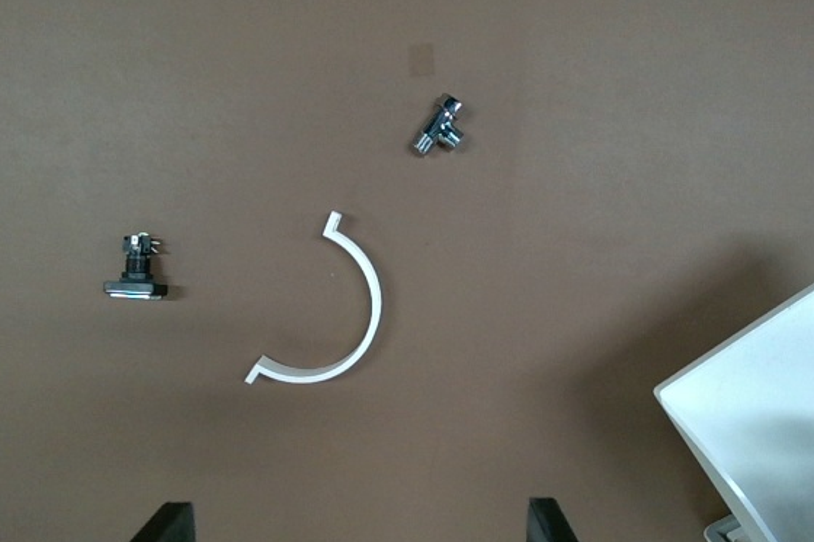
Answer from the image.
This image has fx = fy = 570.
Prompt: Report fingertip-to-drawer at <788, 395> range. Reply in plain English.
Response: The straight-line distance between the gripper tips and the drawer at <788, 395> is 394 mm.

